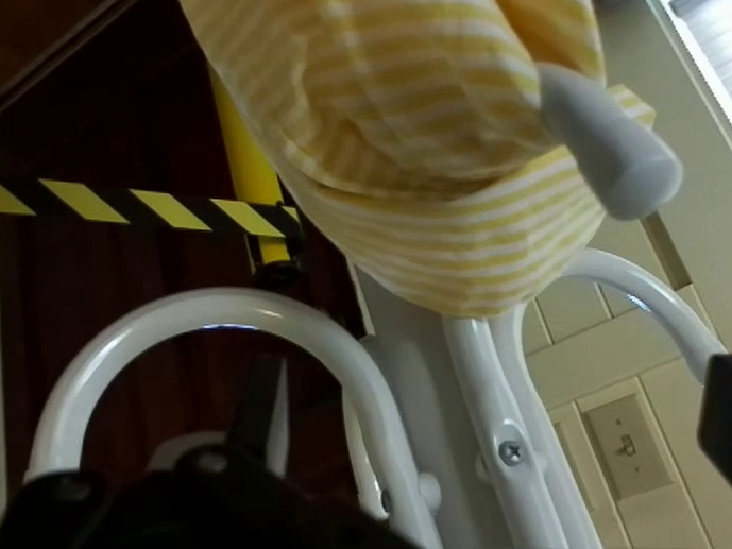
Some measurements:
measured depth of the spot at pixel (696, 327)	366 mm.
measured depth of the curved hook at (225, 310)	295 mm.
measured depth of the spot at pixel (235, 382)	1269 mm.
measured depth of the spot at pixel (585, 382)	1005 mm.
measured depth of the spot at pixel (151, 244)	1454 mm.
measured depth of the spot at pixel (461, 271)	255 mm.
